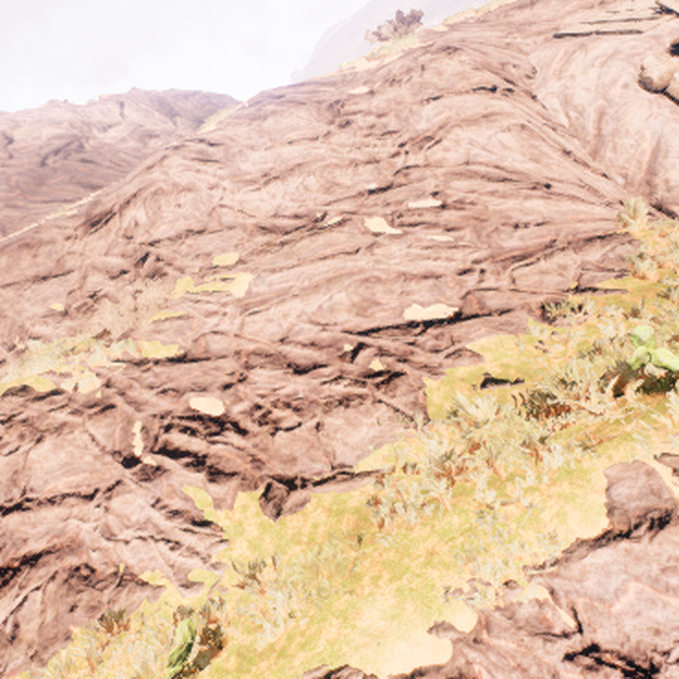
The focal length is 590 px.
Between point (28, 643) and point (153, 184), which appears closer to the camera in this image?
point (28, 643)

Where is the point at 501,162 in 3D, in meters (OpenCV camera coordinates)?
(2.38, -2.69, 8.90)

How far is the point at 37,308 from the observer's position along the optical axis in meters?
9.59

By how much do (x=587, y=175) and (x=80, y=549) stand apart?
8.47 metres

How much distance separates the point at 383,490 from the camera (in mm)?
4900

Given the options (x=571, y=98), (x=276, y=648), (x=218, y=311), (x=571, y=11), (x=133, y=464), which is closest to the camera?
(x=276, y=648)

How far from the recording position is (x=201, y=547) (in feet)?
16.4

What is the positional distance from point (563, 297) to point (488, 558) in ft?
11.2

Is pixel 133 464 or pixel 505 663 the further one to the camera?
pixel 133 464

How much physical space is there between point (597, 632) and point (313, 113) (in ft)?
32.5

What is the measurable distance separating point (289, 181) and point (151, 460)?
5.83 m

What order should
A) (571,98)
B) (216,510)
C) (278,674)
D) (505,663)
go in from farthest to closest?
1. (571,98)
2. (216,510)
3. (278,674)
4. (505,663)

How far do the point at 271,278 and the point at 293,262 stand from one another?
43cm

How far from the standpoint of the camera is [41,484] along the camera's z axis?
5808mm

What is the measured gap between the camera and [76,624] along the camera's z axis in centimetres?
469

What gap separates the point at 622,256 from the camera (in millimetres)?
6520

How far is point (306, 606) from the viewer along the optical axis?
392 cm

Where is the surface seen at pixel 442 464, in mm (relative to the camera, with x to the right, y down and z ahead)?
(700, 857, 4358)

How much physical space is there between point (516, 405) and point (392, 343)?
156 cm

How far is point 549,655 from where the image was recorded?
316cm

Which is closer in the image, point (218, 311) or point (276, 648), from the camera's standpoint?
point (276, 648)

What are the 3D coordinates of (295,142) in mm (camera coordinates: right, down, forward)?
(-846, -3662, 10517)

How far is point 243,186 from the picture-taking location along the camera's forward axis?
1005cm
